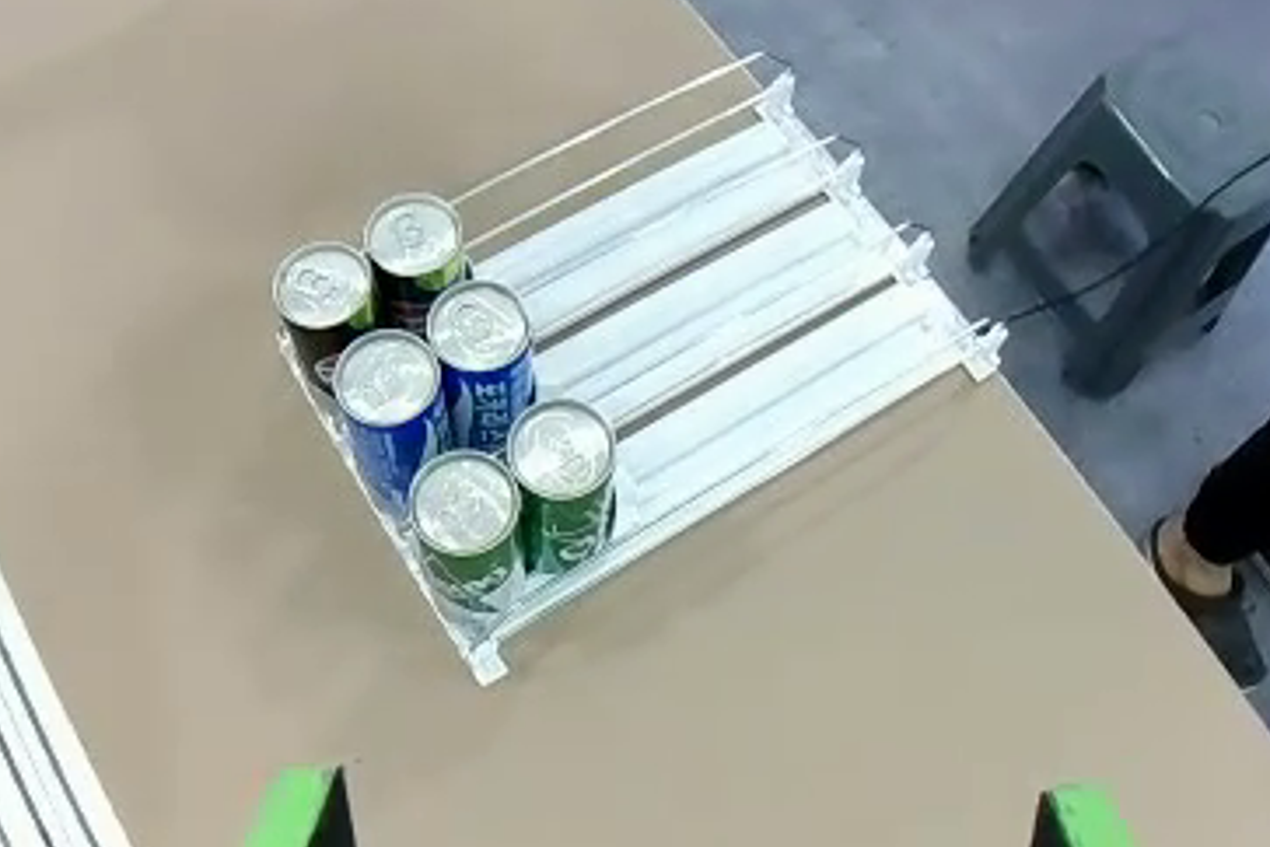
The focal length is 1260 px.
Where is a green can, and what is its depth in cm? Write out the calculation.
Position in the image: (558, 442)
Edge pixels: (519, 486), (614, 486)
Apparent span = 614 - 519 = 95 px
Real span ≈ 4.4 cm
Depth = focal length * real span / apparent span = 1260 * 4.4 / 95 = 58.4 cm
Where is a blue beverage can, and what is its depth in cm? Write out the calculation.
Position in the image: (481, 337)
Edge pixels: (444, 377), (529, 356)
Apparent span = sqrt((529 - 444)^2 + (377 - 356)^2) = 88 px
Real span ≈ 4.3 cm
Depth = focal length * real span / apparent span = 1260 * 4.3 / 88 = 61.6 cm
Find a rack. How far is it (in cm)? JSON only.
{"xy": [729, 302], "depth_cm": 78.3}
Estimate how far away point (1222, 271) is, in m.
1.70
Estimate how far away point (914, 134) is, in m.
1.96
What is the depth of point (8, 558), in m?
0.69
